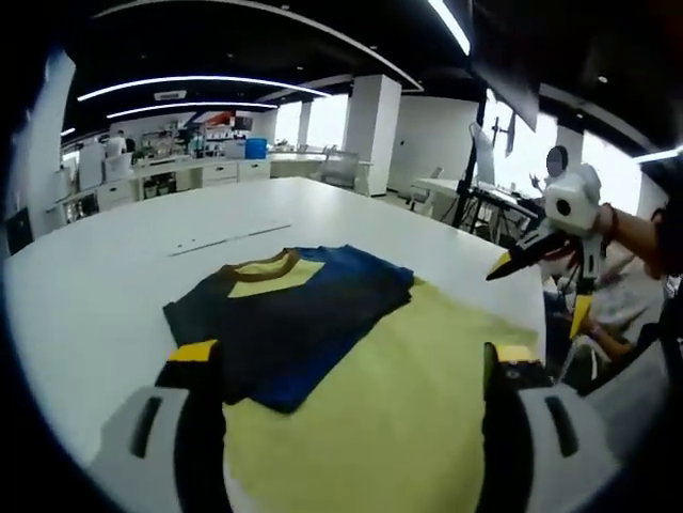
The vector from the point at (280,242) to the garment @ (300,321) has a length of 0.230 m.
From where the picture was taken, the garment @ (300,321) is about 0.249 m away.
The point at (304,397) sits 0.164 m from the camera.
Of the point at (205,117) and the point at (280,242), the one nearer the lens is the point at (280,242).
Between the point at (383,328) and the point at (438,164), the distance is 5.149 m.
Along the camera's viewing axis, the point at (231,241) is 0.413 m out.
